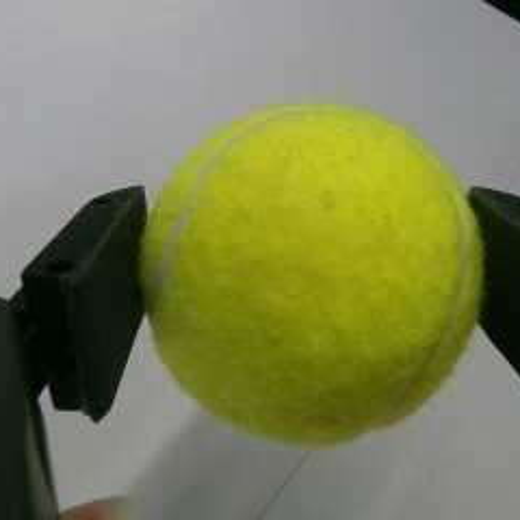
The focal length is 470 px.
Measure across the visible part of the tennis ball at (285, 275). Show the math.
Physical size ≈ 6.1 cm
Opposite edges: (141, 275), (479, 275)
Size in pixels = 479 − 141 = 338 px
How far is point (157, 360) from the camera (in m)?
0.179
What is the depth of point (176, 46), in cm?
28.6
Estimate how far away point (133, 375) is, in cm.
17.4
